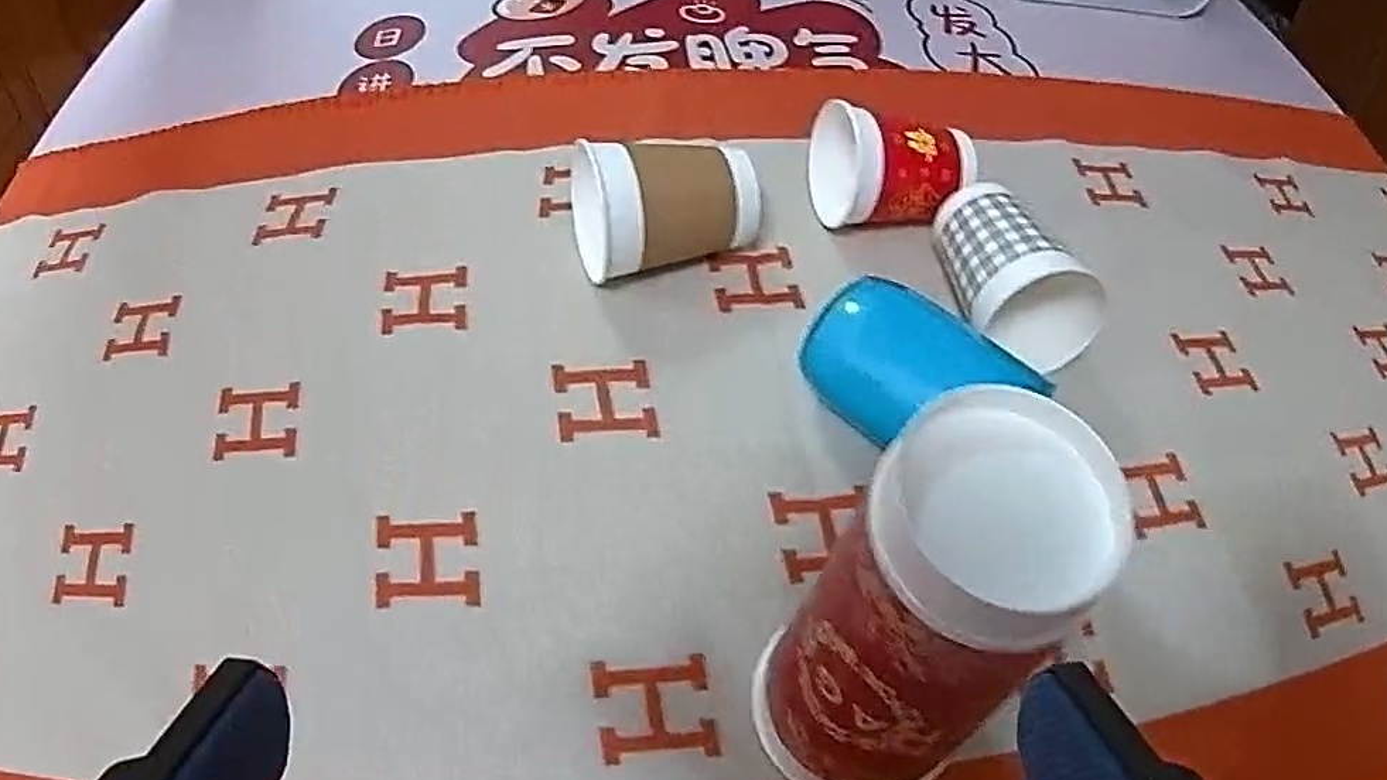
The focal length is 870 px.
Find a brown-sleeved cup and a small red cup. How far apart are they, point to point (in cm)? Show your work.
Brown-sleeved cup: at (666, 205), depth: about 44.1 cm
Small red cup: at (890, 163), depth: about 45.8 cm
Offset across the image: about 13.0 cm
Depth offset = 45.8 - 44.1 = 1.7 cm
Total distance = sqrt(offset across the image^2 + depth offset^2) = sqrt(13.0^2 + 1.7^2) = 13.1 cm
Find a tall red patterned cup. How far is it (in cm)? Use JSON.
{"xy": [911, 619], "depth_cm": 20.9}
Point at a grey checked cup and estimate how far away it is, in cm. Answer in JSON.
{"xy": [1017, 273], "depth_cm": 40.0}
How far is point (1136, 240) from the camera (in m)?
0.51
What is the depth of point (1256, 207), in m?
0.54
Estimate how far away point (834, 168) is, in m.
0.49
